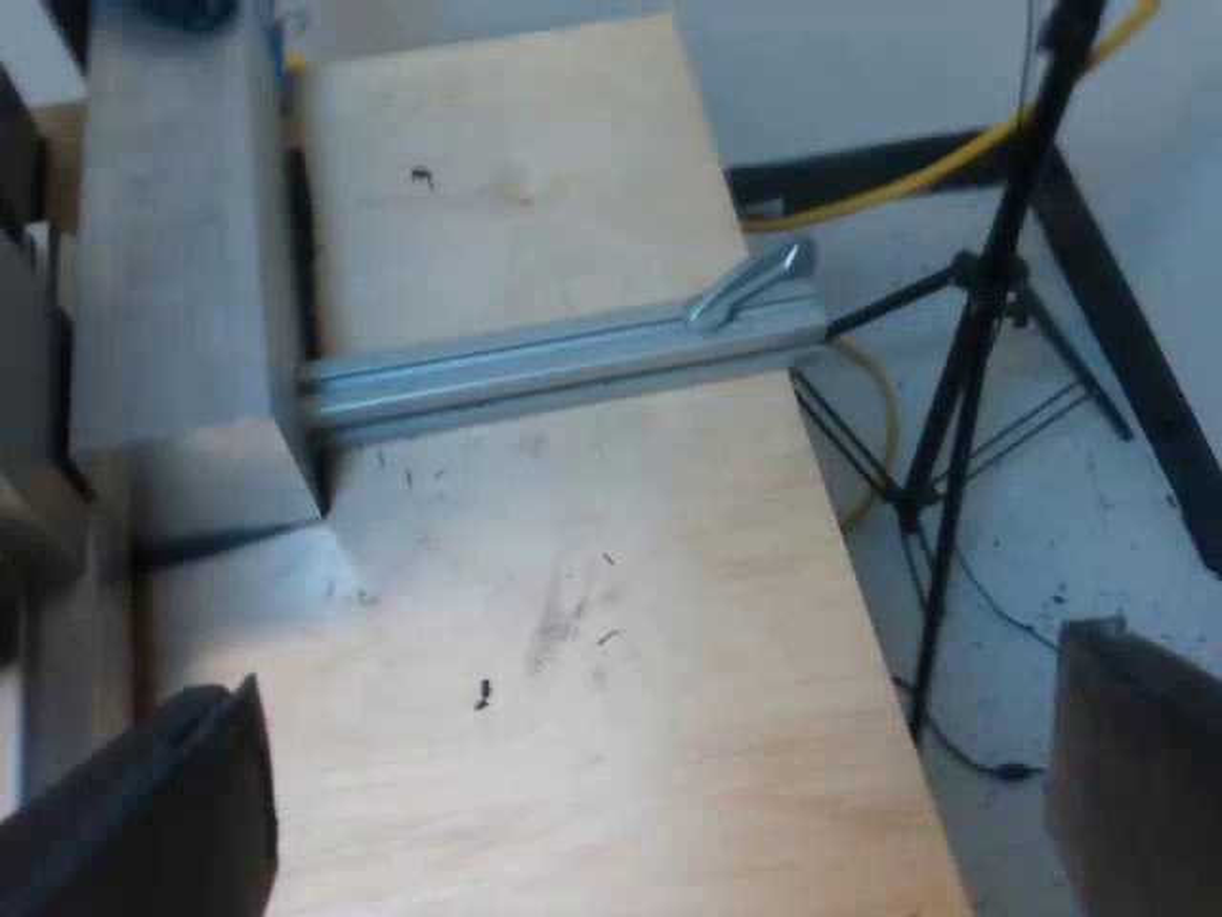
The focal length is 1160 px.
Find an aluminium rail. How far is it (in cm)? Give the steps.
Position in the image: (552, 363)
Edges: (318, 429), (813, 294)
Size in the image = √((813 - 318)² + (429 - 294)²) = 513 px
True size ≈ 23.4 cm
Distance from the camera = focal length × true size / size in the image = 1160 × 23.4 / 513 = 52.9 cm
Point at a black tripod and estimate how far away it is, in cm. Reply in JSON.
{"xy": [974, 363], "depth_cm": 103.4}
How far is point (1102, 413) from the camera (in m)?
1.479
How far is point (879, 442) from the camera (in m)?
1.473
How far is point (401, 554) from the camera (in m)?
0.503
